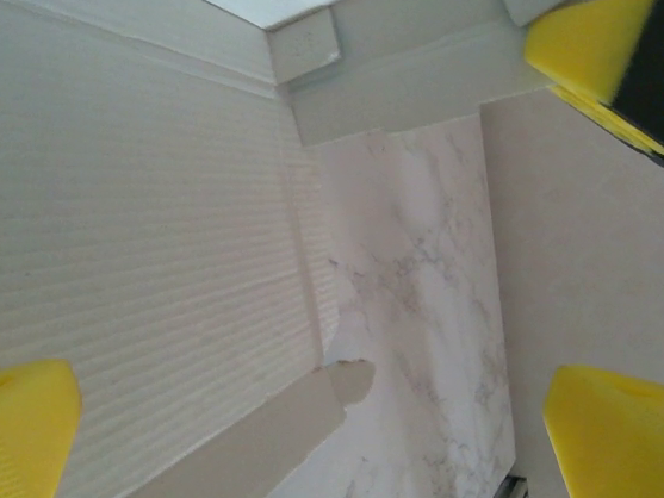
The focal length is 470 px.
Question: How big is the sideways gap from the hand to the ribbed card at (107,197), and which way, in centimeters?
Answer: Left: 5.8 cm.

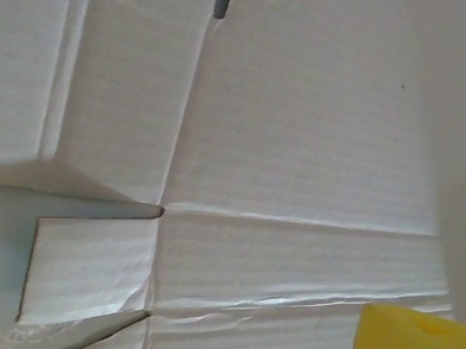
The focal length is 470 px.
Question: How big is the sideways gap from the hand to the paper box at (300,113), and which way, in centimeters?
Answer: Right: 3.4 cm.

